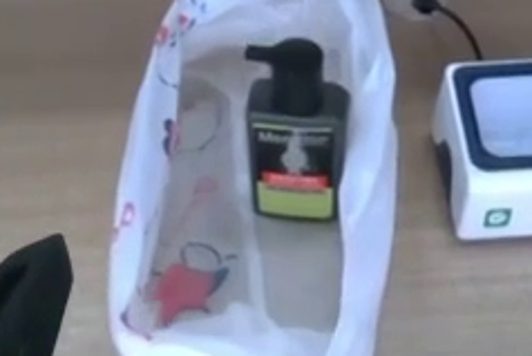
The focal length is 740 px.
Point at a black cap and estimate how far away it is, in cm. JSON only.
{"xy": [296, 57], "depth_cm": 42.6}
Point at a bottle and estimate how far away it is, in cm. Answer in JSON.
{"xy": [296, 113], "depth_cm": 44.6}
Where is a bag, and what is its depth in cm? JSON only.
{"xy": [247, 292], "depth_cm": 49.5}
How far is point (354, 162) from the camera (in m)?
0.456
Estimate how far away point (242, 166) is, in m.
0.555
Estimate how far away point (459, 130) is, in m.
0.494
